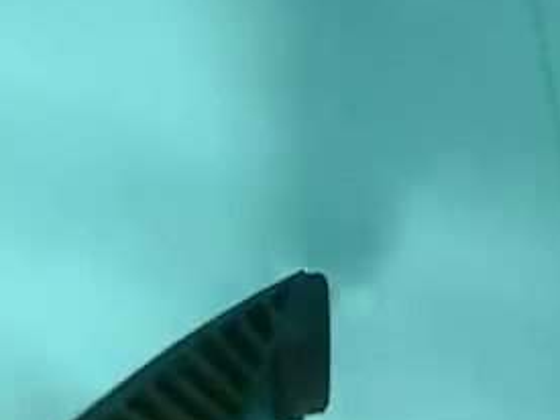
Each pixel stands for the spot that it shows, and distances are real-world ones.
Prompt: Straight-line distance, the spot at pixel (x=416, y=5) to the spot at pixel (x=45, y=60)? Tell me briefly.
Response: The distance is about 52 mm.

Prompt: Determine the distance from the teal shirt near (x=129, y=72) to the spot at pixel (x=481, y=170). Tell me briefly.
Response: Straight line: 50 mm.

Prompt: Please estimate how far the spot at pixel (x=212, y=288) lies from the spot at pixel (x=351, y=233). Tell me briefly.
Response: Straight line: 23 mm.

Prompt: Say which is nearer to the lens: the spot at pixel (x=416, y=5) or the spot at pixel (x=212, y=288). Tell me briefly.
Response: Should be the spot at pixel (x=416, y=5).

